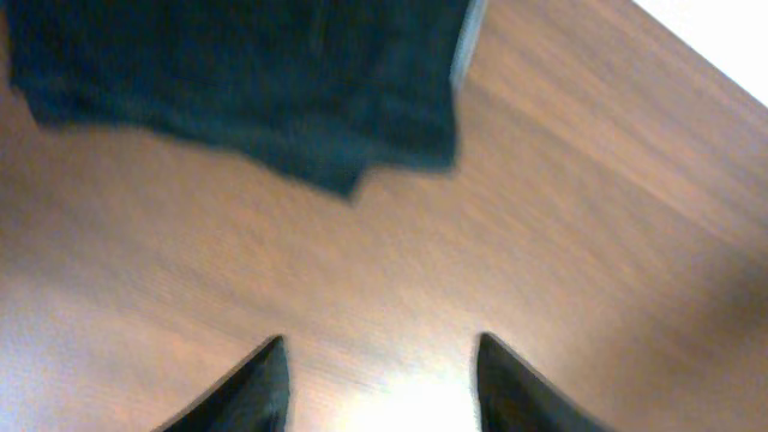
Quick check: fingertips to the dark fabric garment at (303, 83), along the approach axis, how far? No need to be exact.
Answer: 8 inches
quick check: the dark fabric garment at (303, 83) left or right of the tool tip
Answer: left
